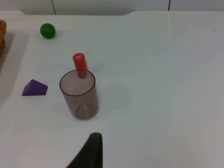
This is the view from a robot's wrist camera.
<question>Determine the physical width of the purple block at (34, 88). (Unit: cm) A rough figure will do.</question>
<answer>4 centimetres</answer>
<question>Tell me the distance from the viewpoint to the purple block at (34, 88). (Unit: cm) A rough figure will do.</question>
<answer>50 centimetres</answer>
